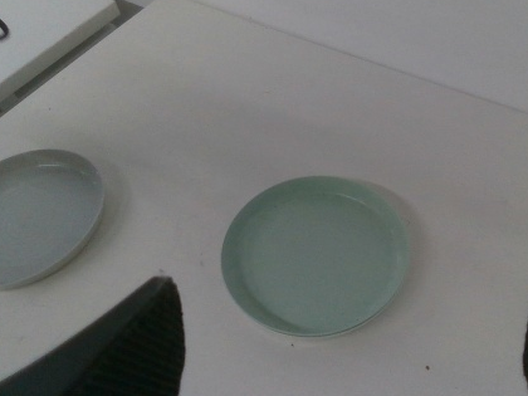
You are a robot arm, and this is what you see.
**Question:** Width of the pale mint green bowl located at (314, 253) please. In inches, please. Return JSON.
**Answer:** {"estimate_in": 7.3}

